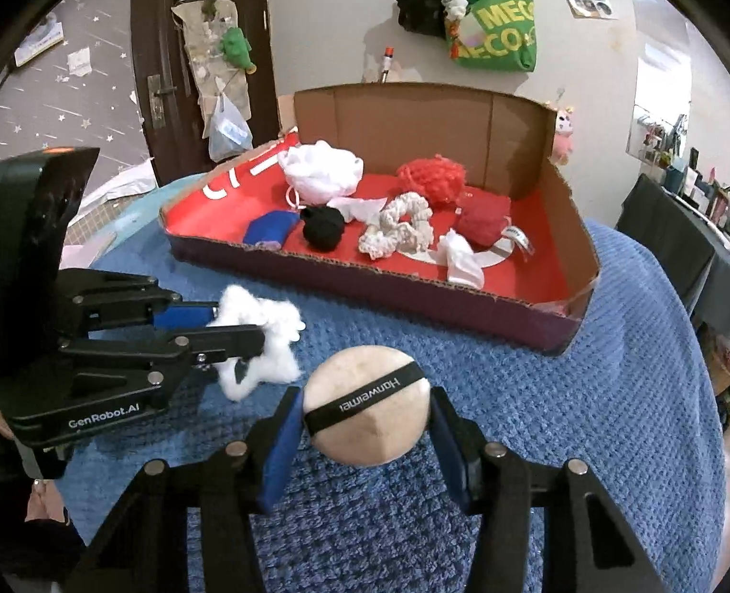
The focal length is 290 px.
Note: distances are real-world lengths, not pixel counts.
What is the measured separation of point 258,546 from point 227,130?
1367 mm

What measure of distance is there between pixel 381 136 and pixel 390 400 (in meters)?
0.362

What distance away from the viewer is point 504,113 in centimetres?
27.2

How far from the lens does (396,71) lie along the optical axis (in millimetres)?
972

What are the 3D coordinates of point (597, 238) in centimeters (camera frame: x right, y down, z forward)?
(29.6, -8.1, 28.3)

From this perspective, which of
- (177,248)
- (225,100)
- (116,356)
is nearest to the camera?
(116,356)

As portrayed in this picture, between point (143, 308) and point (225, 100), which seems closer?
point (143, 308)

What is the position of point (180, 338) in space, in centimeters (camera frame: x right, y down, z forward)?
(-8.7, 1.8, 11.7)

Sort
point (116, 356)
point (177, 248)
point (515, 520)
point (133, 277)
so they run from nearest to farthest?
point (515, 520)
point (116, 356)
point (133, 277)
point (177, 248)

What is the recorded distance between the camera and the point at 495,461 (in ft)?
0.214

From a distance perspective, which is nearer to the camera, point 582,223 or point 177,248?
point 582,223

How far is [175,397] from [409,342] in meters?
0.155

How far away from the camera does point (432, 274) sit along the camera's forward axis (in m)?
0.220

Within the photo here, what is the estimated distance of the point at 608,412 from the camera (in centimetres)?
12.4

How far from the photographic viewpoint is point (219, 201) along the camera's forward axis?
299mm

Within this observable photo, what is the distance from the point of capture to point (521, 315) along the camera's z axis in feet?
0.472

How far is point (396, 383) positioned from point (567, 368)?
0.126 m

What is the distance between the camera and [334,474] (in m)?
0.119

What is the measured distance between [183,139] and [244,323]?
129.6cm

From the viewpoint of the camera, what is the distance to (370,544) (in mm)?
92

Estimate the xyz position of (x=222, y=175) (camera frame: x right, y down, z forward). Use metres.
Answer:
(-0.166, -0.145, 0.296)

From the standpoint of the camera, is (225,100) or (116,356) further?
(225,100)

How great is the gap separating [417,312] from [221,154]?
51.85 inches
